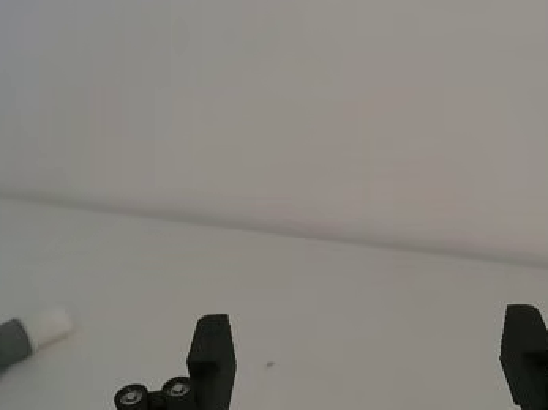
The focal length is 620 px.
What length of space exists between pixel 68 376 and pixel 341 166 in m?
0.26

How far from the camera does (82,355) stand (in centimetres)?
43.6

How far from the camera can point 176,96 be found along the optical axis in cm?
51.6

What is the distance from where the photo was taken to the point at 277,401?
39.4 centimetres

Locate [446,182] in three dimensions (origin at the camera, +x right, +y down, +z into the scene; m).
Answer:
(0.139, -0.018, 0.491)

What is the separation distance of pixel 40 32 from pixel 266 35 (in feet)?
0.60

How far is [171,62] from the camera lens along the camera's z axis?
0.50 m

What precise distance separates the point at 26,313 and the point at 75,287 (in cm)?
4.1

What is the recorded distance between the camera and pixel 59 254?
0.54 m

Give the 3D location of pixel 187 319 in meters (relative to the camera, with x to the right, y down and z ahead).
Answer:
(-0.064, 0.086, 0.469)

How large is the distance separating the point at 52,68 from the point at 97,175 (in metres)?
0.10

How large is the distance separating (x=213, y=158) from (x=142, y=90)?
3.03 inches

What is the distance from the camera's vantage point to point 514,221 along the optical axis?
0.49 meters

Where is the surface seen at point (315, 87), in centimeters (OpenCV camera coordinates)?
(3.2, -8.8, 47.9)

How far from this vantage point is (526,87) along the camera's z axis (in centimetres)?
43.7

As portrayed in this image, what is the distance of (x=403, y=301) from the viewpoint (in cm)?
47.6

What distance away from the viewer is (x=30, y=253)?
54.6 cm

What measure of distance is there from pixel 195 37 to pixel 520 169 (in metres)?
0.27
